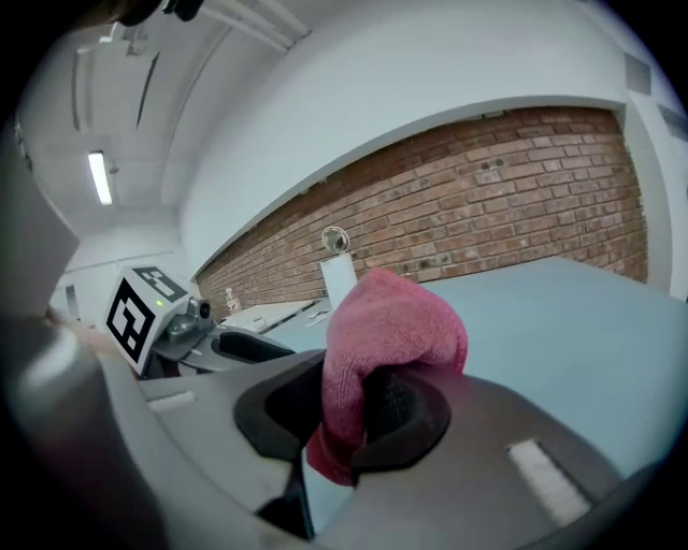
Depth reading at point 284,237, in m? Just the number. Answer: 1.112
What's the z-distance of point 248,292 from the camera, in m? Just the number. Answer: 1.521
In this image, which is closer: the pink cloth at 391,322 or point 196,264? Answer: pink cloth at 391,322
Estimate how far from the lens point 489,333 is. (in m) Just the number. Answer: 0.241
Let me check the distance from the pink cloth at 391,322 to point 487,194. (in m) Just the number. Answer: 0.788
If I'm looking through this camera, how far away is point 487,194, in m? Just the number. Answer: 0.513
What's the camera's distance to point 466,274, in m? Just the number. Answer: 0.617
